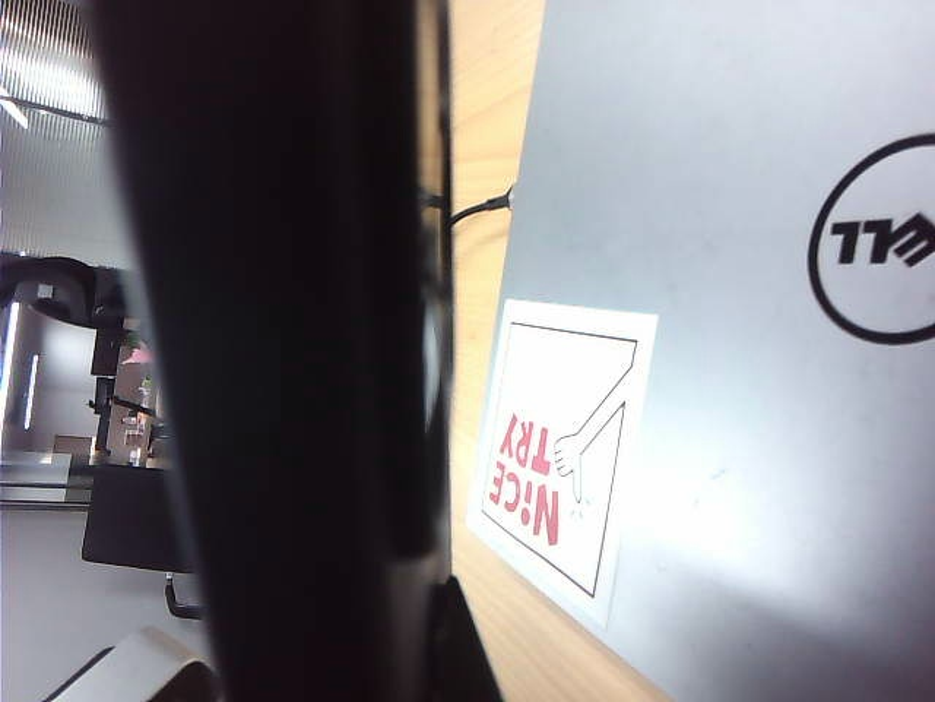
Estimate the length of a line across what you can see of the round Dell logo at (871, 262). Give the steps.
Physical size: about 3.8 cm
Opposite edges: (871, 154), (871, 341)
Size in the image = 341 - 154 = 187 px
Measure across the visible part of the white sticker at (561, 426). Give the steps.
Physical size: about 9.5 cm
Opposite edges: (535, 584), (581, 307)
Size in the image = sqrt((581 - 535)^2 + (584 - 307)^2) = 281 px
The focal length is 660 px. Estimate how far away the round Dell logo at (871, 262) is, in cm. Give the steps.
Depth = focal length * physical size / size in the image = 660 * 3.8 / 187 = 13.4 cm
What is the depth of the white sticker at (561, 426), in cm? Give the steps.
Depth = focal length * physical size / size in the image = 660 * 9.5 / 281 = 22.3 cm
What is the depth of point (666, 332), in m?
0.182
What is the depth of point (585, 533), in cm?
20.5
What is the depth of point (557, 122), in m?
0.248
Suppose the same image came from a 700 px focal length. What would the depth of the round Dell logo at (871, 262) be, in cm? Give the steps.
Depth = focal length * physical size / size in the image = 700 * 3.8 / 187 = 14.2 cm
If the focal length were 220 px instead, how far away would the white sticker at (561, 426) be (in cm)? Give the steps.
Depth = focal length * physical size / size in the image = 220 * 9.5 / 281 = 7.4 cm
